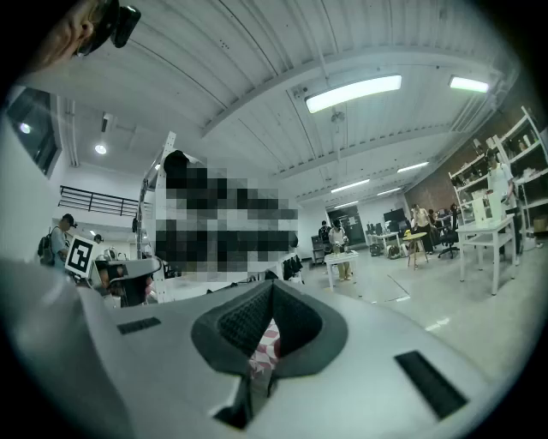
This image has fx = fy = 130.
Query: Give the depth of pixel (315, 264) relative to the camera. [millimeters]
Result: Around 5009 mm.
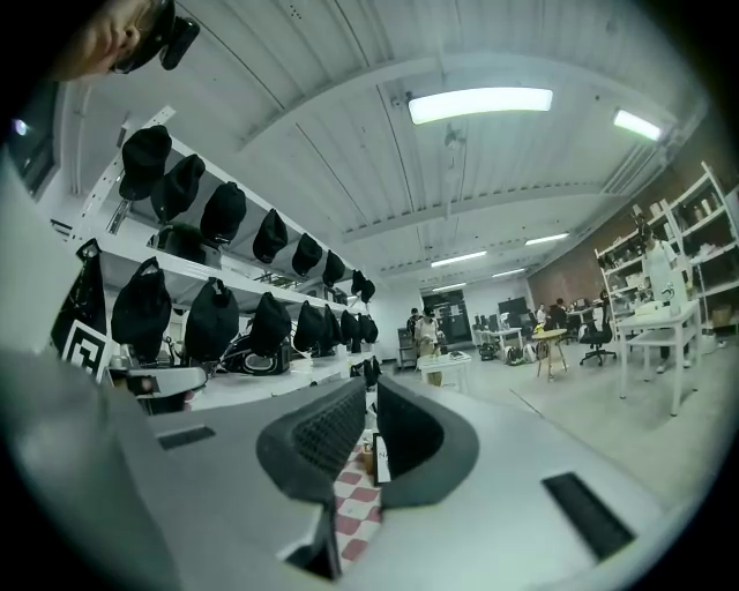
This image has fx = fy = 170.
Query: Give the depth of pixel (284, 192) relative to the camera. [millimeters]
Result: Around 1776 mm.
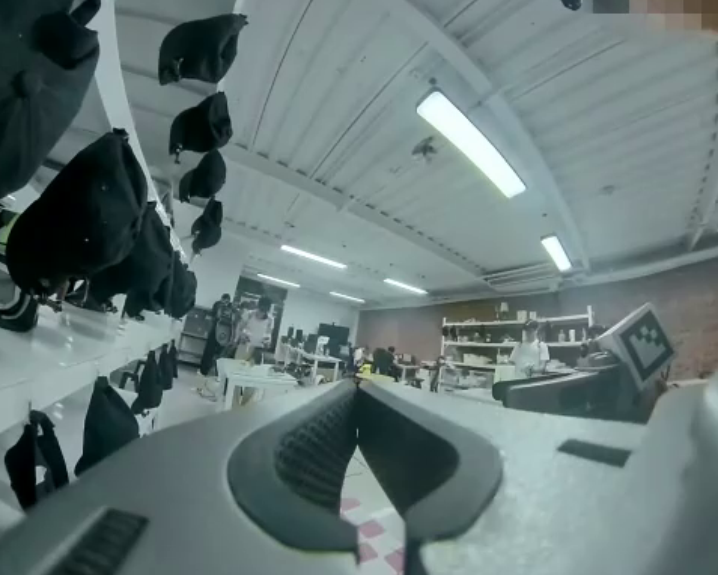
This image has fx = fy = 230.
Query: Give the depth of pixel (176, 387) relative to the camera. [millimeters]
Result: Around 2546 mm.
